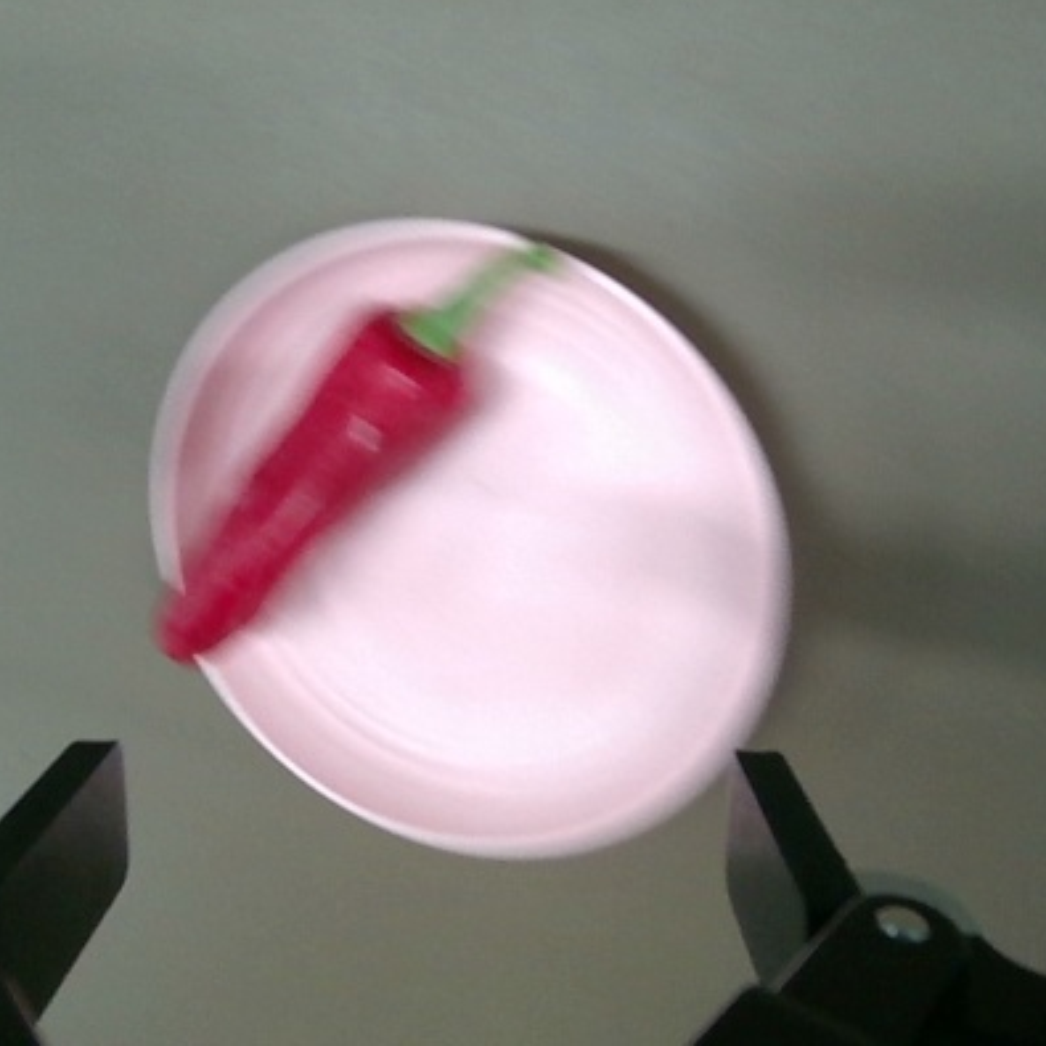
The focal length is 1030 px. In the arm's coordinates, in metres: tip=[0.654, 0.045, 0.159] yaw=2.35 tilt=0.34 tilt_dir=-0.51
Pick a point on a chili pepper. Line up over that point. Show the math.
Chili pepper: pixel (313, 477)
Where the gripper would land: (625, 539)
Error right in the image ≈ -0.084 m
Error up in the image ≈ 0.021 m
Image right, in the arm's axes = (cos(yaw), sin(yaw)) = (cos(2.35), sin(2.35)) = (-0.703, 0.711)
Image up, in the arm's axes = (-sin(yaw), cos(yaw)) = (-0.711, -0.703)
Move = error right × image right + error up × image up = -0.084 × (-0.703, 0.711) + 0.021 × (-0.711, -0.703) = (0.044, -0.074) m
New position = tip + move = (0.654, 0.045) + (0.044, -0.074) = (0.698, -0.029) m
Length of the move = √(0.044² + (-0.074)²) = 0.086 m
Already lined up (within 0.02 m)? 0.086 ≥ 0.02, so no
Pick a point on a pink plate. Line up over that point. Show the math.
Pink plate: pixel (591, 650)
Where the gripper would land: (625, 539)
Error right in the image ≈ -0.011 m
Error up in the image ≈ -0.037 m
Image right, in the arm's axes = (cos(yaw), sin(yaw)) = (cos(2.35), sin(2.35)) = (-0.703, 0.711)
Image up, in the arm's axes = (-sin(yaw), cos(yaw)) = (-0.711, -0.703)
Move = error right × image right + error up × image up = -0.011 × (-0.703, 0.711) + (-0.037) × (-0.711, -0.703) = (0.034, 0.018) m
New position = tip + move = (0.654, 0.045) + (0.034, 0.018) = (0.688, 0.063) m
Length of the move = √(0.034² + 0.018²) = 0.038 m
Already lined up (within 0.02 m)? 0.038 ≥ 0.02, so no
